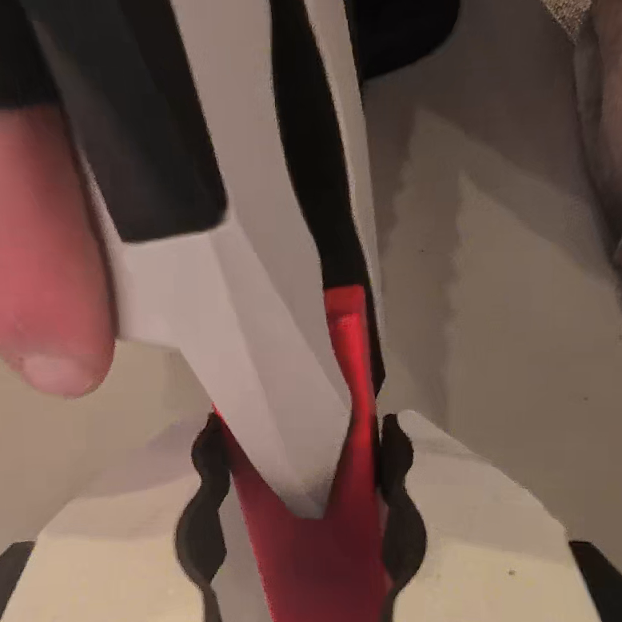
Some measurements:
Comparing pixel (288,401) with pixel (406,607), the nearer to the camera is pixel (406,607).
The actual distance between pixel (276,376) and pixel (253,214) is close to two centimetres.
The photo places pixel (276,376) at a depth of nine centimetres.
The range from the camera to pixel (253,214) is eight centimetres.
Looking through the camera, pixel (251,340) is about nine centimetres away.
